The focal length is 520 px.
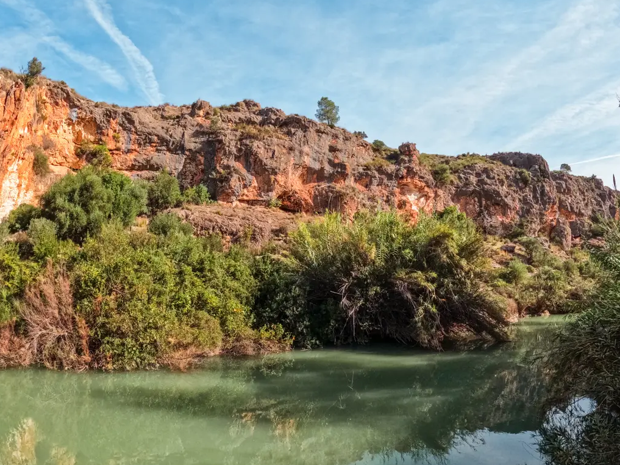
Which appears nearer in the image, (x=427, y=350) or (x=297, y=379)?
(x=297, y=379)

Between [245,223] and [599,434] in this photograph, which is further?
[245,223]

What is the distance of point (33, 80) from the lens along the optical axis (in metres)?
31.8

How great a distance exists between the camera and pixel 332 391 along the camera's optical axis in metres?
11.0

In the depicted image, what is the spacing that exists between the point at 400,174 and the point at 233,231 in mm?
17820

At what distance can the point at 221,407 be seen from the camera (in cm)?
965

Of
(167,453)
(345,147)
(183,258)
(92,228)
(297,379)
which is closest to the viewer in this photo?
(167,453)

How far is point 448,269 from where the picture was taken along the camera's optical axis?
56.1 feet

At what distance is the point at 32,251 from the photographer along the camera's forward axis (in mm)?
17760

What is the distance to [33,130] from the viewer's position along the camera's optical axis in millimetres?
31503

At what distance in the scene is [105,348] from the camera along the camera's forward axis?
12571 millimetres

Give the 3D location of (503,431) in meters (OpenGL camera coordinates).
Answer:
(3.20, -3.28, -8.49)

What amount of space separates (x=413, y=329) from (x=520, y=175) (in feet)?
124

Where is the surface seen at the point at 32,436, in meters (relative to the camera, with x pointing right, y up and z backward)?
(-4.33, -3.19, -7.94)

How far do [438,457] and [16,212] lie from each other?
26.5 m

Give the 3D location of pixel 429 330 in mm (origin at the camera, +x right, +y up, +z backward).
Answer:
(3810, -3140, -16510)

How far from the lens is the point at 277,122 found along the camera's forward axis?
40.7m

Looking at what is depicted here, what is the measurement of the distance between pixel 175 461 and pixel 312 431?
7.66ft

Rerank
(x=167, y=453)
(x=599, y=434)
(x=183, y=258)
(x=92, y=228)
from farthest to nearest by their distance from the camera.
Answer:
(x=92, y=228) > (x=183, y=258) > (x=167, y=453) > (x=599, y=434)

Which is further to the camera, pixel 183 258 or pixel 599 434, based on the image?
pixel 183 258

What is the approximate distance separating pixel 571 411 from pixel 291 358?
27.7ft

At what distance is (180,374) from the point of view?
488 inches

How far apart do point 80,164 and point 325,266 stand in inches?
876
